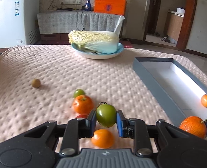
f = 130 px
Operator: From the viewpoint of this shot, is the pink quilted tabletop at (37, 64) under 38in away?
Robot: Yep
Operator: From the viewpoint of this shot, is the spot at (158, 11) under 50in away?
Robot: Nope
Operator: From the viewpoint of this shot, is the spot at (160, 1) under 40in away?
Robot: Nope
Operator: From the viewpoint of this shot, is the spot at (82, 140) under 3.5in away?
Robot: Nope
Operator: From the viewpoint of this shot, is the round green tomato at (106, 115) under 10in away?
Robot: Yep
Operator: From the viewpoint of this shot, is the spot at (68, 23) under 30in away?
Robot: Nope
